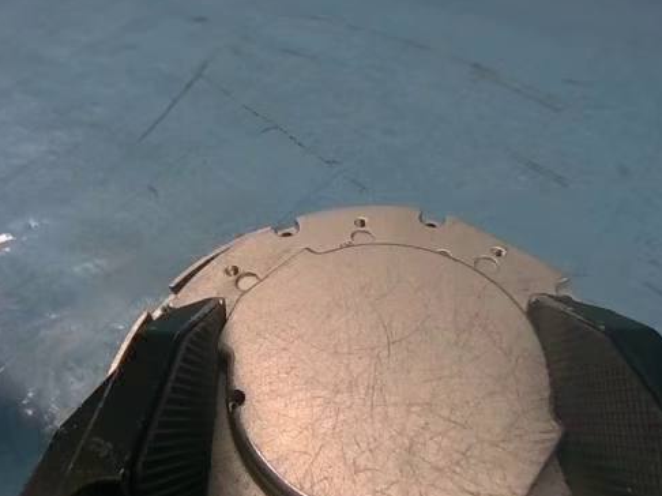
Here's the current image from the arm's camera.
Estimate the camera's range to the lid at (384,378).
About 91 millimeters.
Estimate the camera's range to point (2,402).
About 142 millimeters.
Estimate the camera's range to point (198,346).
About 85 millimeters.
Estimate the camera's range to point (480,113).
About 221 millimeters.
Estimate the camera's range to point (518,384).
About 90 millimeters.
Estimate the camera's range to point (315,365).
About 93 millimeters.
